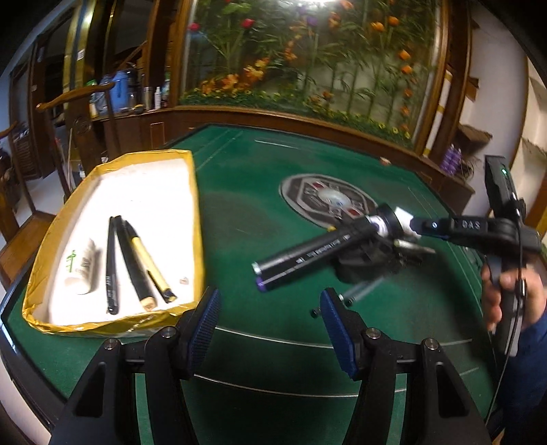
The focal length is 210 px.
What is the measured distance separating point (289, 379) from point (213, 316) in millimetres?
84

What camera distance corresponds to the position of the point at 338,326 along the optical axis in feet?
0.27

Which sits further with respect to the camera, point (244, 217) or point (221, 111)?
point (221, 111)

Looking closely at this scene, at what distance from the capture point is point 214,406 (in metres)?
0.10

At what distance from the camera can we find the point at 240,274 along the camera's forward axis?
203 millimetres

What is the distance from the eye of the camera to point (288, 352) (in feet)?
0.49

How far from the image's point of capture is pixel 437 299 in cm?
20.8

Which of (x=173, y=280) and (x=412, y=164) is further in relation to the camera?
(x=412, y=164)

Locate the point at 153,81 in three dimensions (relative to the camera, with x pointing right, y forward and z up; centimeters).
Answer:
(-82.9, 100.9, 108.6)

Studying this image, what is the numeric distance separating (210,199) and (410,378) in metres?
0.30

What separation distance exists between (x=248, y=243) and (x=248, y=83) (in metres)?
1.29

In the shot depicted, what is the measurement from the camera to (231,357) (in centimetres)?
13.9

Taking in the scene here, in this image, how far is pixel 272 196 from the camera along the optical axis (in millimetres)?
329

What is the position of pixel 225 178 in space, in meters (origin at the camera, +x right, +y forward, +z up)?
(-0.080, 0.354, 0.101)

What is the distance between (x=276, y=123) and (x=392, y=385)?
1368 mm

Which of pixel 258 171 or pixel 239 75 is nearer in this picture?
pixel 258 171

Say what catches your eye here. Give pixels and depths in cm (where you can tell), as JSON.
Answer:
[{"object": "white tube", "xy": [82, 270]}, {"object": "yellow-rimmed tray", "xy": [113, 325], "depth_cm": 10.4}, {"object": "round emblem", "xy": [328, 202], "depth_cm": 33.9}, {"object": "thin black pen", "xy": [111, 267], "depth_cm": 16.3}, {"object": "thicker black marker", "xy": [133, 264], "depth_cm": 16.8}, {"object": "green table", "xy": [260, 192], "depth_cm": 33.3}]

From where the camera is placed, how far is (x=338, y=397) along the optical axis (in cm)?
11.9
